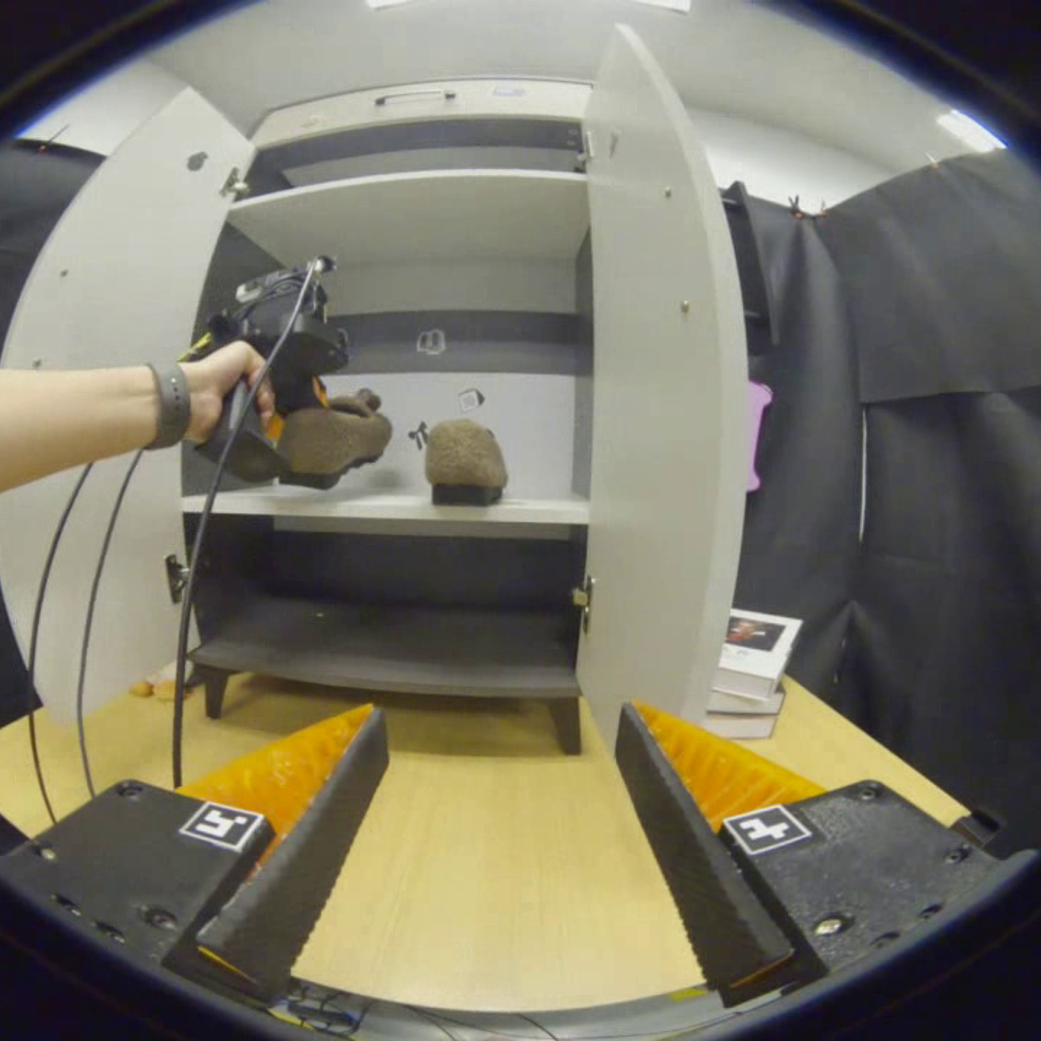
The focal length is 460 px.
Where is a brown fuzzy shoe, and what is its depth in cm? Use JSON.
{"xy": [463, 467], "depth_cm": 40.2}
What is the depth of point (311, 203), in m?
0.420
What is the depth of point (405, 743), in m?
0.497
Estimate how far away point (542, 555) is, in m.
0.711
